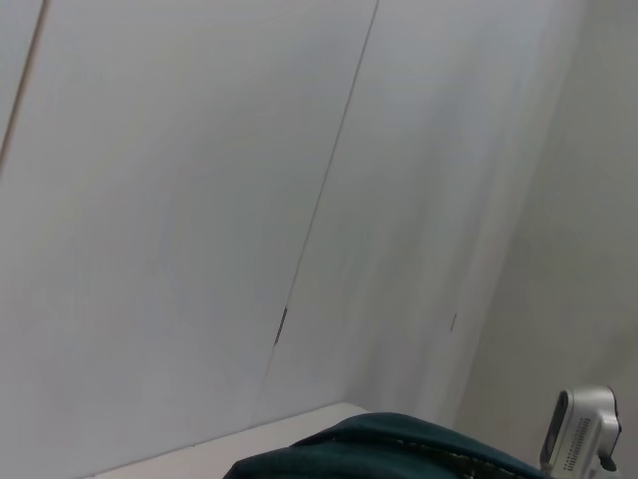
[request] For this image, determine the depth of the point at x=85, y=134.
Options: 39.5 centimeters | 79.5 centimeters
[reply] 39.5 centimeters
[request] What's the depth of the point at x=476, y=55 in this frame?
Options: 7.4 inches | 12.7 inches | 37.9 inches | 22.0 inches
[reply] 37.9 inches
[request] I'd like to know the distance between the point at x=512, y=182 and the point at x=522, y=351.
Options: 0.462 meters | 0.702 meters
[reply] 0.462 meters
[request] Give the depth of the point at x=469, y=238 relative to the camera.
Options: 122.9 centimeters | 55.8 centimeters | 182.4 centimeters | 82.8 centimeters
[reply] 122.9 centimeters
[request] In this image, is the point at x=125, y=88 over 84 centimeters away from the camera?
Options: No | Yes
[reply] No
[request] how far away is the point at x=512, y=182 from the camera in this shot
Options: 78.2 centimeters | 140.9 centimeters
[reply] 140.9 centimeters
